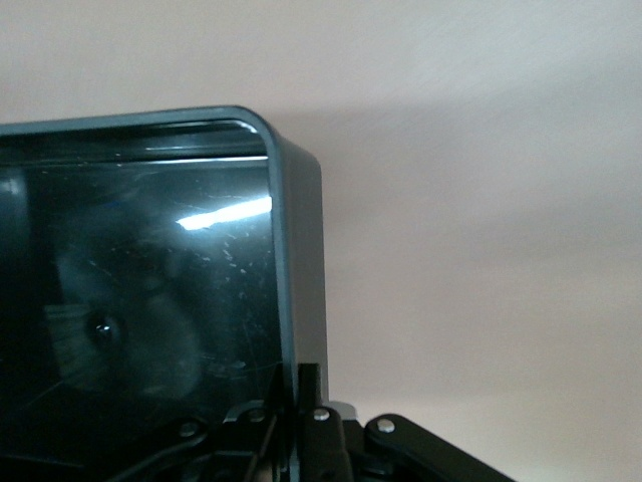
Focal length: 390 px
<question>i need the depth for the surface at 63,412</question>
<answer>0.291 metres</answer>
<question>The surface at 340,383 and the surface at 64,51: which of them is farther from the lens?</question>
<answer>the surface at 340,383</answer>
<question>From this vantage point, how far off is the surface at 27,320?</question>
<answer>0.284 metres</answer>
<question>Between the surface at 38,187 and the surface at 584,150, which is nearer the lens?</question>
<answer>the surface at 38,187</answer>
<question>Tell me the distance from the viewpoint to the surface at 34,450.</question>
<answer>0.274 metres</answer>
